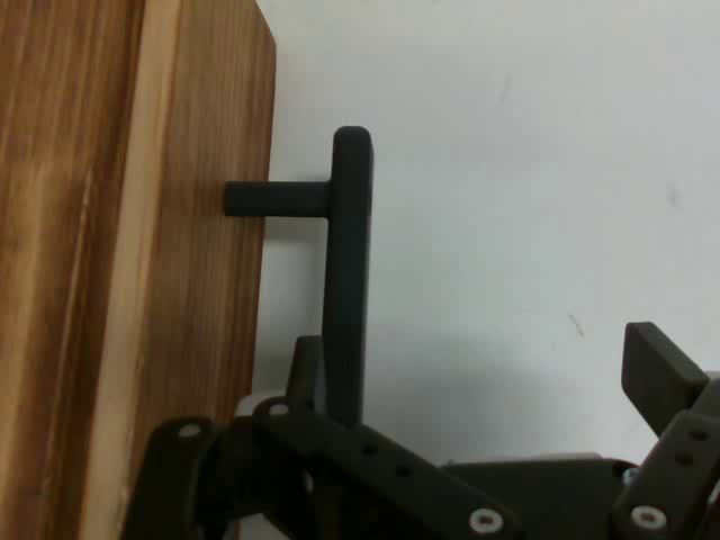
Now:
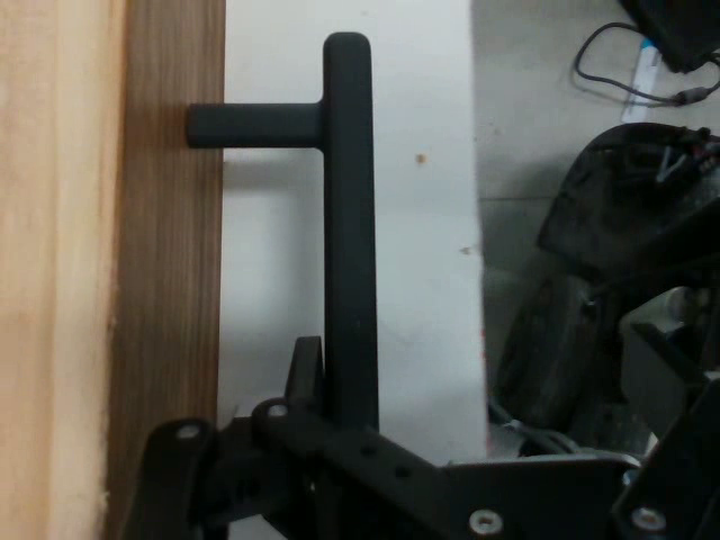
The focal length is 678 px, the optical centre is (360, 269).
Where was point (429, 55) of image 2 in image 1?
out of view
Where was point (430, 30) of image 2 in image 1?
out of view
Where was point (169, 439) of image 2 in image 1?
on the gripper
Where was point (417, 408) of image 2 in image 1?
out of view
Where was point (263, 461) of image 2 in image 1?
moved
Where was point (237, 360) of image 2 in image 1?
out of view
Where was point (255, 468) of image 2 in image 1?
moved
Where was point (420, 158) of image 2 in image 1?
out of view
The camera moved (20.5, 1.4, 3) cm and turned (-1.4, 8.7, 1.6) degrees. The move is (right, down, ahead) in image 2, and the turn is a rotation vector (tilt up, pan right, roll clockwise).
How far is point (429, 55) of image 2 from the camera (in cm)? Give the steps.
Same point in image 1: out of view, so can't triangulate
Depth by eye ≈ 26.9 cm
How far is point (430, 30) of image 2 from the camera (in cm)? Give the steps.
Same point in image 1: out of view, so can't triangulate
Depth by eye ≈ 27.1 cm
